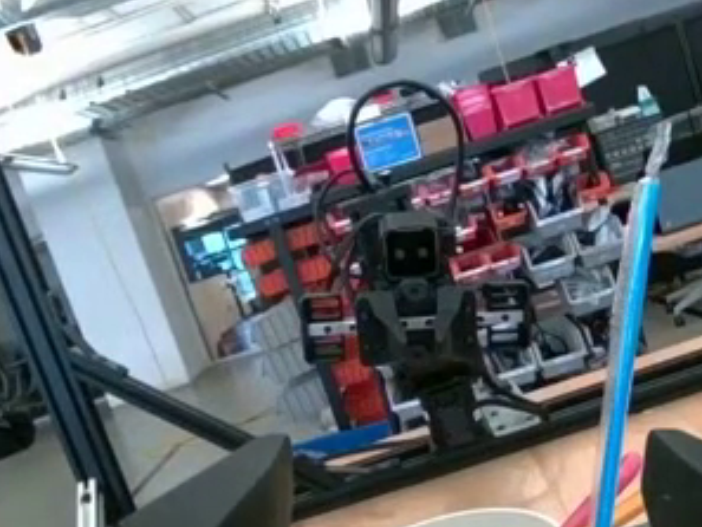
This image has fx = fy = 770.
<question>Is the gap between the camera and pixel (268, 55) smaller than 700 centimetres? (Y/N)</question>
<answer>Y</answer>
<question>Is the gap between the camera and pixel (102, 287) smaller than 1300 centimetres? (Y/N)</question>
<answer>Y</answer>
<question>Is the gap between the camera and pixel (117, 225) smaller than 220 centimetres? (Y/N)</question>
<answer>N</answer>
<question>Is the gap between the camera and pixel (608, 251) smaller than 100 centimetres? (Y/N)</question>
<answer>N</answer>
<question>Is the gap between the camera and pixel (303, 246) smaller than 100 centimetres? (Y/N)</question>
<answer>N</answer>
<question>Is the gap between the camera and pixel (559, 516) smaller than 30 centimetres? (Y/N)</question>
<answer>N</answer>
